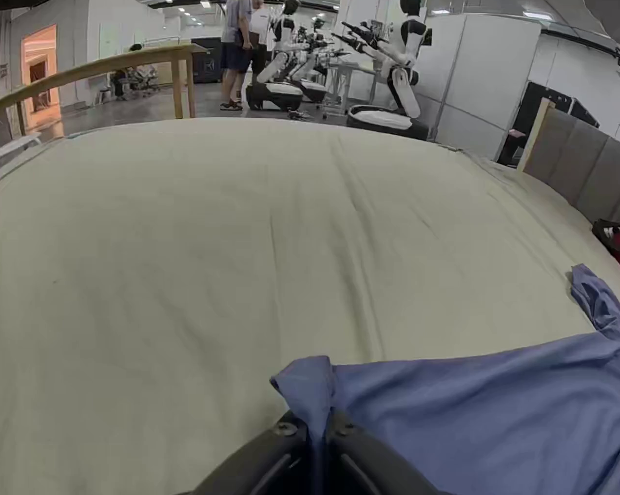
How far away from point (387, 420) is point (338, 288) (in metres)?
0.113

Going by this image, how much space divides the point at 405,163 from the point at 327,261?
0.428 meters

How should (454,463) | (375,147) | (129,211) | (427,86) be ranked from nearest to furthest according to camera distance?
(454,463) < (129,211) < (375,147) < (427,86)

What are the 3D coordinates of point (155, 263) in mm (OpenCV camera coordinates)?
(-133, 10, 217)

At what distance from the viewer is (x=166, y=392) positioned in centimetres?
13.0

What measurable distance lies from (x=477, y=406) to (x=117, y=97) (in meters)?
7.255

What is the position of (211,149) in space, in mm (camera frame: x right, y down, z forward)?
(-182, -187, 481)

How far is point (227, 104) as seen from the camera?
10.491 ft

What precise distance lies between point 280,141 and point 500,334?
0.524 metres

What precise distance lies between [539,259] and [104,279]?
1.815 feet

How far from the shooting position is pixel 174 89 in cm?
130.5

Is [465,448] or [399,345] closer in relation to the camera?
[465,448]

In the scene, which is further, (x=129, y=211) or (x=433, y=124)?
(x=433, y=124)

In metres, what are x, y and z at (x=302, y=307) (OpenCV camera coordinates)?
(-0.005, 0.044, 0.198)

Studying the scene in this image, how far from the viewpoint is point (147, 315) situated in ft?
0.564

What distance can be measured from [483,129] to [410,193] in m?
2.766

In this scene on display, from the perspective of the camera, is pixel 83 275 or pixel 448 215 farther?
pixel 448 215

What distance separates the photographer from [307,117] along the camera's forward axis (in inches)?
124.01

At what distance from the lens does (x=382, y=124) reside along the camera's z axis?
7.082 ft

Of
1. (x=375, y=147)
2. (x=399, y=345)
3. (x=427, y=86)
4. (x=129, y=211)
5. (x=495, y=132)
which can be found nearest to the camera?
(x=399, y=345)

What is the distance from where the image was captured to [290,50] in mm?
2874

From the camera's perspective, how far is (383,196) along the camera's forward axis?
38.8 centimetres

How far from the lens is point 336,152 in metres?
0.541
